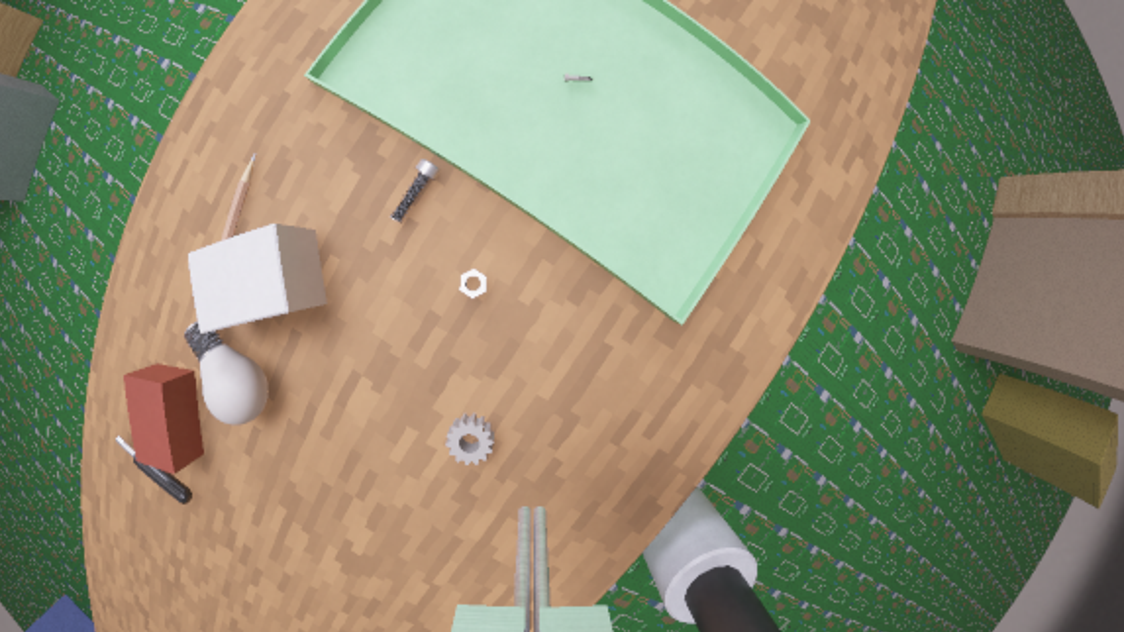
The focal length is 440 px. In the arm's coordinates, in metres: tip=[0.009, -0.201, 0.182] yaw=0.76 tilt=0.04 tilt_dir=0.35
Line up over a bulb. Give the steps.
Bulb: at (228, 377)
Going straight down, the gripper lands at: (523, 380)
Error right in the image ≈ -0.200 m
Error up in the image ≈ 0.010 m
Image right, in the arm's axes = (cos(yaw), sin(yaw)) = (cos(0.76), sin(0.76)) = (0.725, 0.689)
Image up, in the arm's axes = (-sin(yaw), cos(yaw)) = (-0.689, 0.725)
Move = error right * image right + error up * image up = -0.200 * (0.725, 0.689) + 0.010 * (-0.689, 0.725) = (-0.152, -0.131) m
New position = tip + move = (0.009, -0.201) + (-0.152, -0.131) = (-0.143, -0.332) m
Length of the move = sqrt((-0.152)^2 + (-0.131)^2) = 0.201 m
Lined up before moving (within 0.02 m)? 0.201 >= 0.02, so no
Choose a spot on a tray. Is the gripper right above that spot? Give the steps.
Tray: at (581, 146)
Going straight down, the gripper lands at: (523, 380)
Error right in the image ≈ 0.036 m
Error up in the image ≈ 0.159 m
Image right, in the arm's axes = (cos(yaw), sin(yaw)) = (cos(0.76), sin(0.76)) = (0.725, 0.689)
Image up, in the arm's axes = (-sin(yaw), cos(yaw)) = (-0.689, 0.725)
Move = error right * image right + error up * image up = 0.036 * (0.725, 0.689) + 0.159 * (-0.689, 0.725) = (-0.083, 0.140) m
New position = tip + move = (0.009, -0.201) + (-0.083, 0.140) = (-0.074, -0.061) m
Length of the move = sqrt((-0.083)^2 + 0.140^2) = 0.163 m
Lined up (within 0.02 m)? 0.163 >= 0.02, so no
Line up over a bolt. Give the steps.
Bolt: at (416, 187)
Going straight down, the gripper lands at: (523, 380)
Error right in the image ≈ -0.070 m
Error up in the image ≈ 0.129 m
Image right, in the arm's axes = (cos(yaw), sin(yaw)) = (cos(0.76), sin(0.76)) = (0.725, 0.689)
Image up, in the arm's axes = (-sin(yaw), cos(yaw)) = (-0.689, 0.725)
Move = error right * image right + error up * image up = -0.070 * (0.725, 0.689) + 0.129 * (-0.689, 0.725) = (-0.140, 0.045) m
New position = tip + move = (0.009, -0.201) + (-0.140, 0.045) = (-0.131, -0.156) m
Length of the move = sqrt((-0.140)^2 + 0.045^2) = 0.147 m
Lined up before moving (within 0.02 m)? 0.147 >= 0.02, so no
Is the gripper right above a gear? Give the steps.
Gear: at (465, 446)
Going straight down, the gripper lands at: (523, 380)
Error right in the image ≈ -0.040 m
Error up in the image ≈ -0.046 m
Image right, in the arm's axes = (cos(yaw), sin(yaw)) = (cos(0.76), sin(0.76)) = (0.725, 0.689)
Image up, in the arm's axes = (-sin(yaw), cos(yaw)) = (-0.689, 0.725)
Move = error right * image right + error up * image up = -0.040 * (0.725, 0.689) + (-0.046) * (-0.689, 0.725) = (0.003, -0.061) m
New position = tip + move = (0.009, -0.201) + (0.003, -0.061) = (0.012, -0.262) m
Length of the move = sqrt(0.003^2 + (-0.061)^2) = 0.061 m
Lined up (within 0.02 m)? 0.061 >= 0.02, so no
